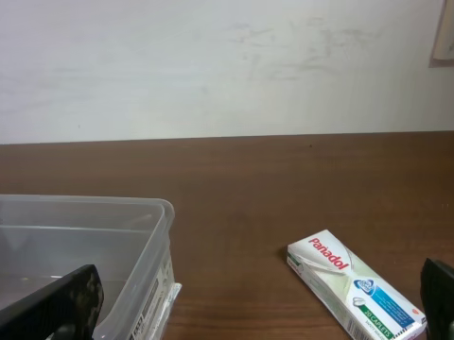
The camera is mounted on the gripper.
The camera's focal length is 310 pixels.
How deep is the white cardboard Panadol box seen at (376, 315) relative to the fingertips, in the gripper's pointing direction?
About 95 mm, forward only.
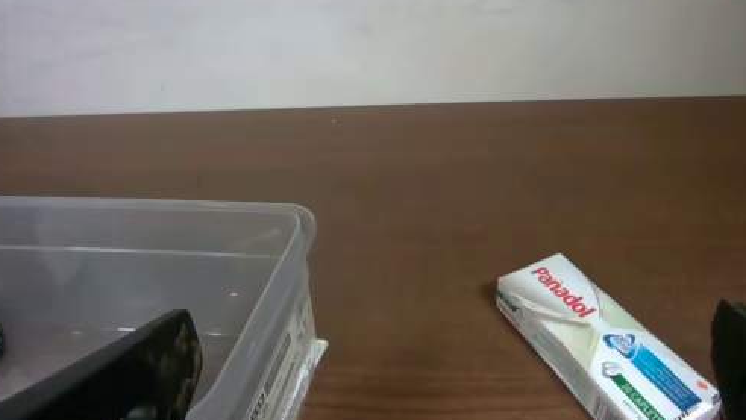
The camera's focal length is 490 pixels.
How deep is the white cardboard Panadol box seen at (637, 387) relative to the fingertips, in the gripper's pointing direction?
About 98 mm, forward only.
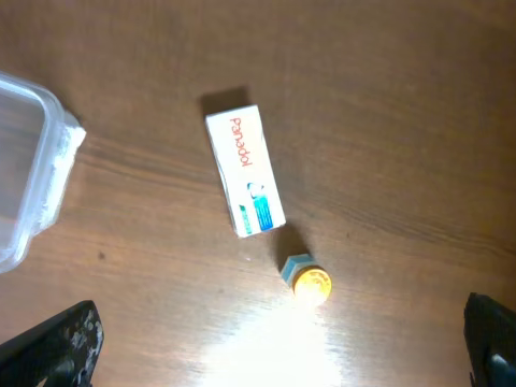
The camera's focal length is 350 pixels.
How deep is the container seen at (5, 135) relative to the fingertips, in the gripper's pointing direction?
About 234 mm, forward only.
